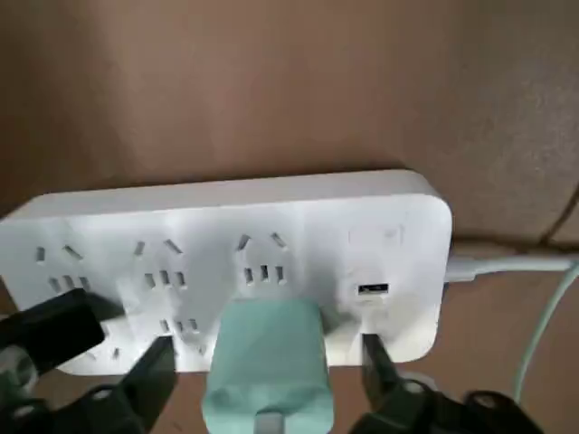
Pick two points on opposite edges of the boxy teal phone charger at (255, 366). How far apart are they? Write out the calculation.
True size ≈ 4.0 cm
Opposite edges: (211, 366), (327, 366)
Apparent size = 327 - 211 = 116 px
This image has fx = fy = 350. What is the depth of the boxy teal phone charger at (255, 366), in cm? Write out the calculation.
Depth = focal length × true size / apparent size = 350 × 4.0 / 116 = 12.1 cm
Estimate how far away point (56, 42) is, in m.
0.128
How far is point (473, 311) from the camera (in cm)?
18.7
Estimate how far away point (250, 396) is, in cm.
11.0
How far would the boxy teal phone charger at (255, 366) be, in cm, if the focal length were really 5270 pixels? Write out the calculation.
Depth = focal length × true size / apparent size = 5270 × 4.0 / 116 = 181.7 cm
